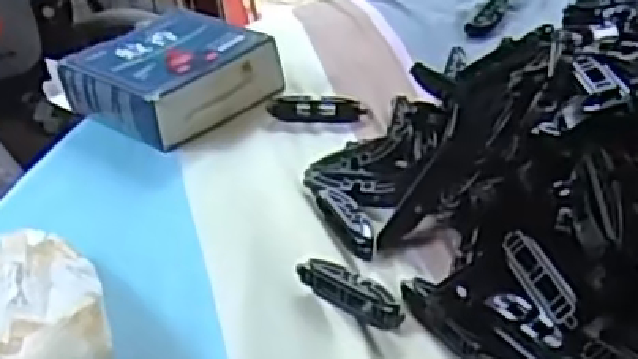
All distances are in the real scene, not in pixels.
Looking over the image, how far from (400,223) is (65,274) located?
0.218 m

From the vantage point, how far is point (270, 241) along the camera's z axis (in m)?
0.618

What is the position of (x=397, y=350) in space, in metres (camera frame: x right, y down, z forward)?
(0.045, 0.097, 0.512)

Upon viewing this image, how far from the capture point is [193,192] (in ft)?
2.285

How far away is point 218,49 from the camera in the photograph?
79.6 cm

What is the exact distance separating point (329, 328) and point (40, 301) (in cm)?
17.3

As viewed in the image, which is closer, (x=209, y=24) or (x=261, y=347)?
(x=261, y=347)

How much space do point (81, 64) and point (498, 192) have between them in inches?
16.93

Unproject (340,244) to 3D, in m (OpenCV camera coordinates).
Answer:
(0.014, 0.043, 0.601)

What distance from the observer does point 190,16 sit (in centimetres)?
87.8

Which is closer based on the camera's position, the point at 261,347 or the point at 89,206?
the point at 261,347

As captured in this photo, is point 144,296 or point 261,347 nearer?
point 261,347

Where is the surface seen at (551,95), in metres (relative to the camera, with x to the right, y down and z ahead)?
(0.151, -0.054, 0.586)

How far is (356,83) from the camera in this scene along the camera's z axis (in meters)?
0.813

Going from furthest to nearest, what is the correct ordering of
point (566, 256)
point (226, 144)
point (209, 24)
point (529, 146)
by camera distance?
point (209, 24) → point (226, 144) → point (529, 146) → point (566, 256)

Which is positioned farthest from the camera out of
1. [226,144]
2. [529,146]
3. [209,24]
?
[209,24]

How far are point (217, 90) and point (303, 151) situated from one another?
0.097m

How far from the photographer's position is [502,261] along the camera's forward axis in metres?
0.512

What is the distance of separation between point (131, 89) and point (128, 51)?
0.282ft

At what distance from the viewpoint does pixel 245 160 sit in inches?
28.53

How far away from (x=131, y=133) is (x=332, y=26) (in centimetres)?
26.7

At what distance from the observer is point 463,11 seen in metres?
0.938

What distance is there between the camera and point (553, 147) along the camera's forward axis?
0.544 meters
